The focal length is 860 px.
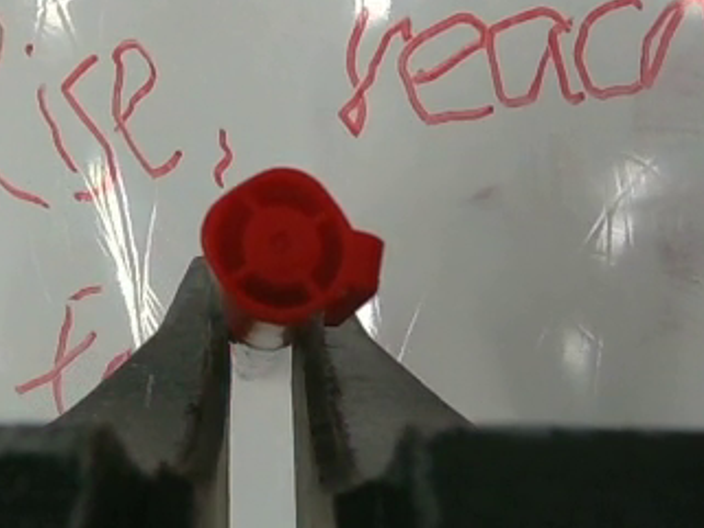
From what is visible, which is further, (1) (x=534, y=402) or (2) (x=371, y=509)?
(1) (x=534, y=402)

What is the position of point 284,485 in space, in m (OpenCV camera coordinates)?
(-0.019, 0.059, 0.238)

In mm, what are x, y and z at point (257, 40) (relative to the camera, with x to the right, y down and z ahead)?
(-23, -55, 207)

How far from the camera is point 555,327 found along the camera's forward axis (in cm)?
21.7

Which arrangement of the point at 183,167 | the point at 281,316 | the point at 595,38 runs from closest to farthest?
1. the point at 281,316
2. the point at 595,38
3. the point at 183,167

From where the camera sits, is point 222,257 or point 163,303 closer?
point 222,257

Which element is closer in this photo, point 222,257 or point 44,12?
point 222,257

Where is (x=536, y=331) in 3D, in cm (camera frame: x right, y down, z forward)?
(4.5, 1.6, 21.8)

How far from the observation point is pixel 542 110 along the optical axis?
0.204m

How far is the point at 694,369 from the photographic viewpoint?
215mm

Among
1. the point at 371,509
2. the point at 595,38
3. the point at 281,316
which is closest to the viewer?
the point at 371,509

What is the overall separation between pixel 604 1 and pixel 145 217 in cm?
12.5

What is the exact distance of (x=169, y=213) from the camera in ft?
0.730

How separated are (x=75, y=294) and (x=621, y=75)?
0.495 feet

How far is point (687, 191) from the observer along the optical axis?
205mm

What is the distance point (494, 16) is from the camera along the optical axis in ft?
0.652

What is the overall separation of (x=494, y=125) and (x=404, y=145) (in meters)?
0.022

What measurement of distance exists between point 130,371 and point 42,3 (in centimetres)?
15.1

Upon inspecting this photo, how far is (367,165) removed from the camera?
0.697 feet

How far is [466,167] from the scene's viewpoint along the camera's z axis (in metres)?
0.210

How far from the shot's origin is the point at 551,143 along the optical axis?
206 millimetres

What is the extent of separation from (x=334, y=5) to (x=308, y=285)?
0.436ft
